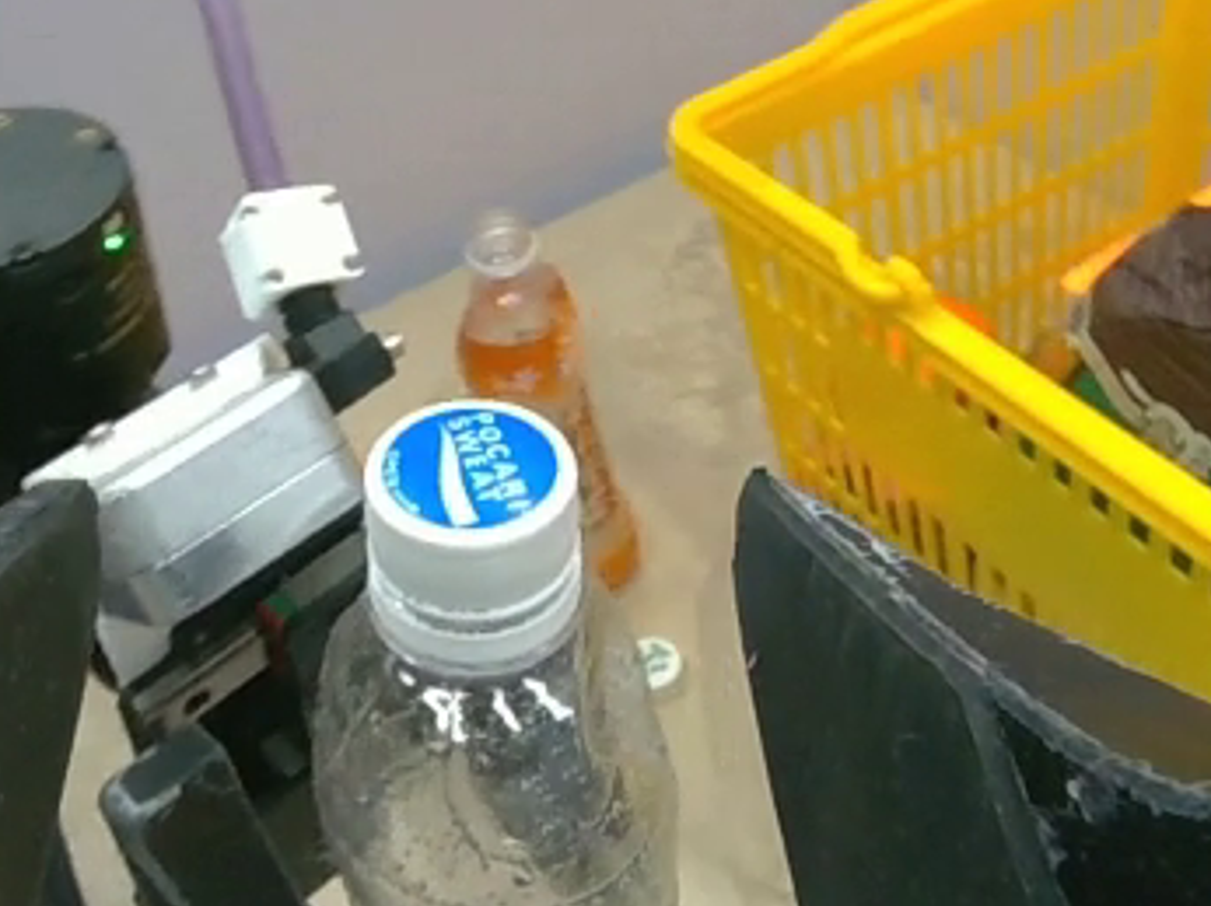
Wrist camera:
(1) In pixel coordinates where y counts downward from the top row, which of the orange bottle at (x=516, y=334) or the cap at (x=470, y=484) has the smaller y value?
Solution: the orange bottle
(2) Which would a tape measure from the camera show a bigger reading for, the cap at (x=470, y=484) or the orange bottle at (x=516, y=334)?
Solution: the orange bottle
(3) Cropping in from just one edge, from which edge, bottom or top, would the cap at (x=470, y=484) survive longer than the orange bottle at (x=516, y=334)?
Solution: top
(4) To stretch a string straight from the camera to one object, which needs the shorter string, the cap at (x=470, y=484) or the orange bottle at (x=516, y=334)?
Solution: the cap
